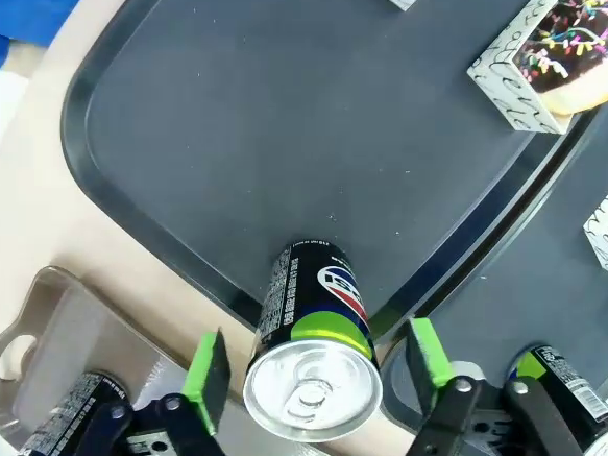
depth of pixel (313, 209)
Answer in inches. Answer: Maybe 9.0 inches.
Is pixel (192, 346) more in the foreground than the slim dark can near (316, 334)? (Y/N) Answer: N.
At what distance from the camera does pixel (354, 412) appear (inches)? Answer: Pixel (354, 412) sits about 4.8 inches away.
